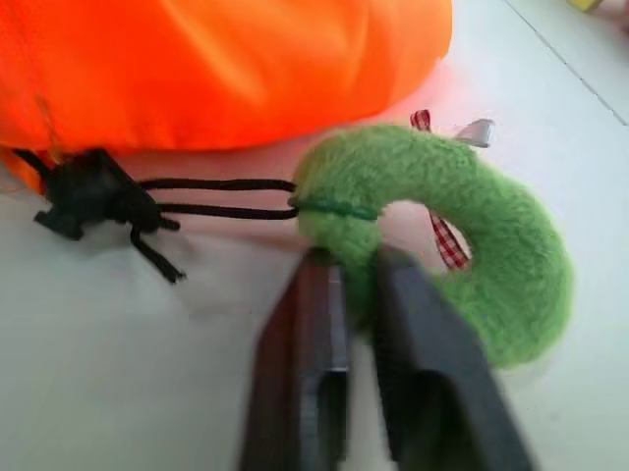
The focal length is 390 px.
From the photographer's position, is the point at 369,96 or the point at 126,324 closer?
the point at 126,324

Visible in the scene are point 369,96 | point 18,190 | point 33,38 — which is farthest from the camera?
point 369,96

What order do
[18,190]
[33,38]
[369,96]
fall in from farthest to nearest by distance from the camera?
[369,96], [18,190], [33,38]

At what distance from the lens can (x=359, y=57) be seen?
0.411 feet

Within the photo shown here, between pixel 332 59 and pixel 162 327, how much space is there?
0.293ft

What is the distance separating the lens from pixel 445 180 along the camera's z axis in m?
0.09

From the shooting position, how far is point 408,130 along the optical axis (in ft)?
0.31

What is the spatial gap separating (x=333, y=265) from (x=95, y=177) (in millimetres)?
62

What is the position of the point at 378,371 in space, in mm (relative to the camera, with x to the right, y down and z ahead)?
(14, 27, 75)

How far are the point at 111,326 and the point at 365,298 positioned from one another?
0.194 feet

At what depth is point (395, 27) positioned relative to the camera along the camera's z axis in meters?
0.13

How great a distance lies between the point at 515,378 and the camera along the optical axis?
0.10 m

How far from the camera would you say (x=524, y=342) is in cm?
9.2

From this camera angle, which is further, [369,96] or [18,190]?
[369,96]

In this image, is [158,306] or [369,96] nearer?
[158,306]

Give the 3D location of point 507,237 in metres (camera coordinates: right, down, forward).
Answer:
(0.047, 0.001, 0.092)

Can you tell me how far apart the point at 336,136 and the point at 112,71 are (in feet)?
0.17

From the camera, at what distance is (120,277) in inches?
3.79

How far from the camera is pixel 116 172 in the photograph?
9.4cm

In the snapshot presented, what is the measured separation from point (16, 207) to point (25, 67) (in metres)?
0.04

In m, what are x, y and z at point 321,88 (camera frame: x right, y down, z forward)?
(0.004, -0.045, 0.119)

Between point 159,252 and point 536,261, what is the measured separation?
93 millimetres

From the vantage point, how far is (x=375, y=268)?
8.7 centimetres
